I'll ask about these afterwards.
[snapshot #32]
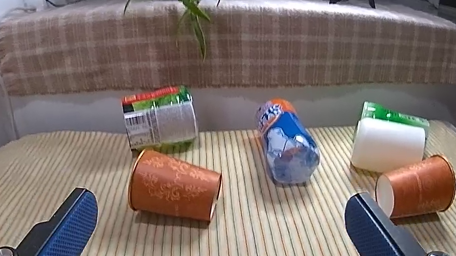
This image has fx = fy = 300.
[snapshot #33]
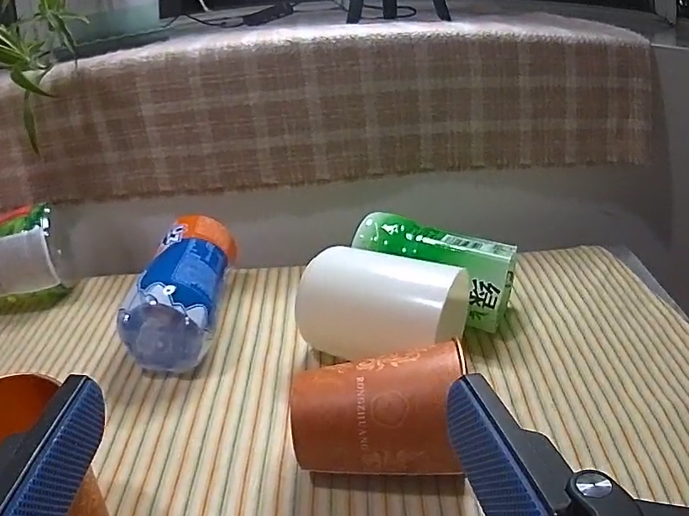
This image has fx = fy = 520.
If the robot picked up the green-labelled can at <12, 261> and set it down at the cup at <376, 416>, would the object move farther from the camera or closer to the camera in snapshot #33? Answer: Closer.
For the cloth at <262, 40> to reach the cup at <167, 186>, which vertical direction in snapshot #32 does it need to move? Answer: Down.
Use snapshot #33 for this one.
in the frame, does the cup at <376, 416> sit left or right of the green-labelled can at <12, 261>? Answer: Right.
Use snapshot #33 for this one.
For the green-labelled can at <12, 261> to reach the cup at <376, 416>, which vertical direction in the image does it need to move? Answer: Down.
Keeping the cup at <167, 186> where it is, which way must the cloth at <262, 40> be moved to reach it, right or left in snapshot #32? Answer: Left.
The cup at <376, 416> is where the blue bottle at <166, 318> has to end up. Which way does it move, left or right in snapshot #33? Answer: Right.
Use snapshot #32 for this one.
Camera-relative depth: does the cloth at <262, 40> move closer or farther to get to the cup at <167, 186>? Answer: Closer.
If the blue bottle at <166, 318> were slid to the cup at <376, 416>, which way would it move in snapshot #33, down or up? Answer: Down.
